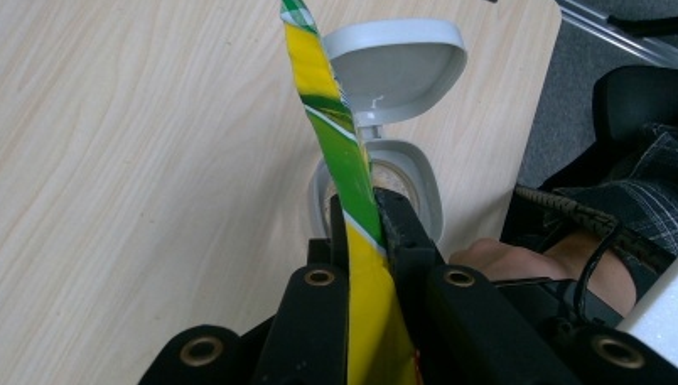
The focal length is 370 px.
| point (572, 156) depth (from camera) | 42.6 inches |
| point (398, 265) distance from lens | 3.2 inches |
| point (668, 97) camera depth | 13.2 inches |
| camera-to-point (248, 166) distance | 12.1 inches |
| greater camera distance (point (505, 166), point (548, 196)) | point (505, 166) |
